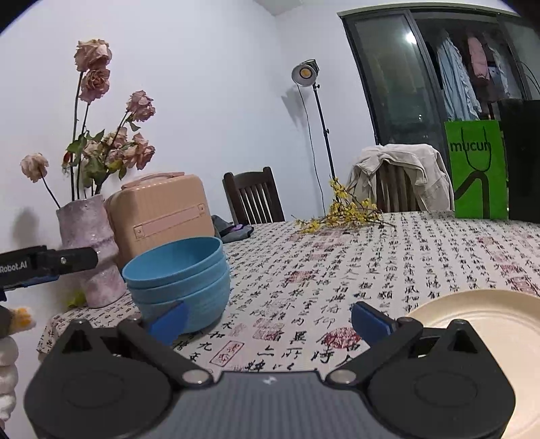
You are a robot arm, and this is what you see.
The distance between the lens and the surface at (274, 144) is five feet.
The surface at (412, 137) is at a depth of six feet.
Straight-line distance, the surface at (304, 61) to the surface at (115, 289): seven feet.
